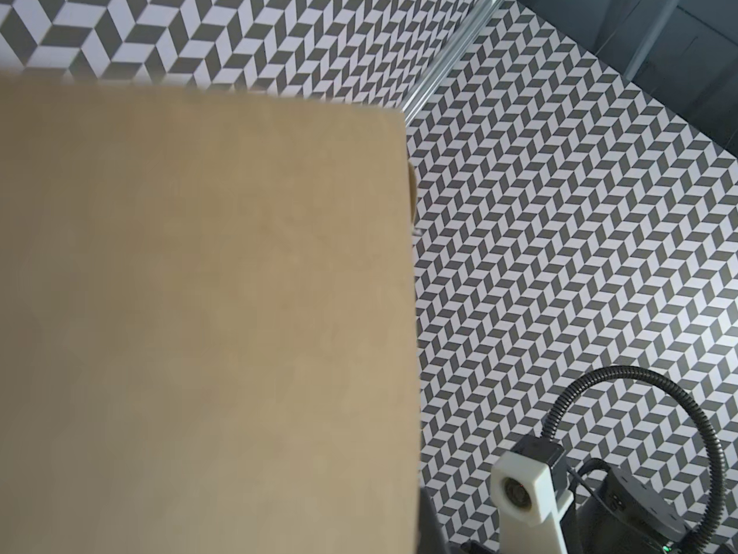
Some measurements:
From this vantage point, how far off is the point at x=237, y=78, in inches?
19.1

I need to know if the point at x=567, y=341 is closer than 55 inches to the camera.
Yes.

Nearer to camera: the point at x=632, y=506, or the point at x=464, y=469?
point at x=632, y=506

